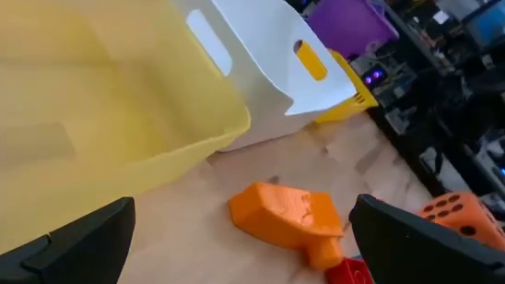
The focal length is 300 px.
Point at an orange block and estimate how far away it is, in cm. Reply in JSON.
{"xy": [286, 216], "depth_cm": 21.1}
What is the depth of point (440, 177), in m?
0.622
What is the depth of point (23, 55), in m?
0.182
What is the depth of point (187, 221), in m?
0.191
